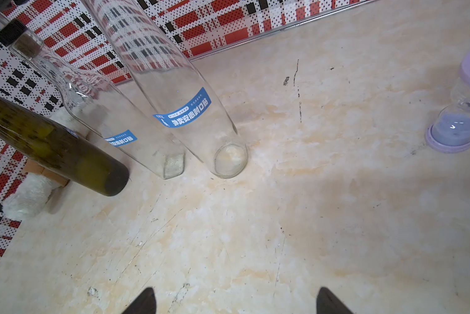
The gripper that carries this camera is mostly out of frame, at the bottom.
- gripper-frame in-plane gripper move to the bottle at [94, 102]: Left by 0.183m, then up by 0.054m.
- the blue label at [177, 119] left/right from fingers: Left by 0.065m.
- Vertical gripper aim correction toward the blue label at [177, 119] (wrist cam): Up.
